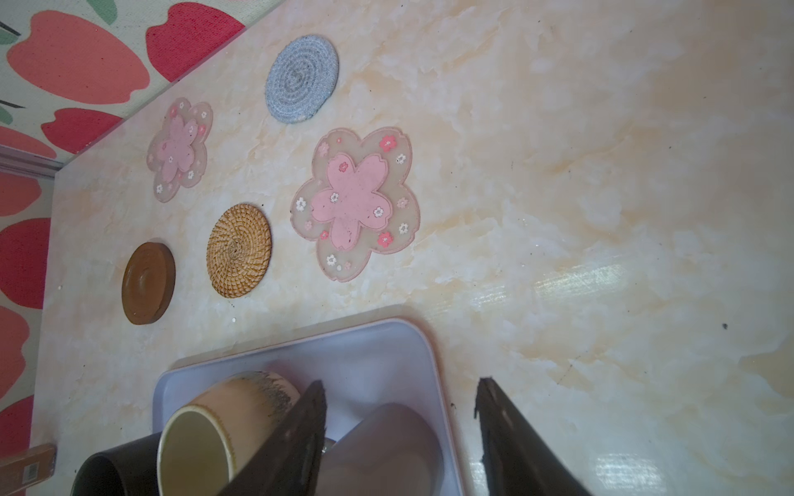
> how far till the fingertips are even with the pink flower coaster @ (354, 211)
(in inches)
8.1 inches
> the grey-blue coaster @ (304, 71) or the beige cup @ (227, 431) closer to fingers
the beige cup
> Is the gripper to the left of the pink flower coaster @ (354, 211) in the image?
no
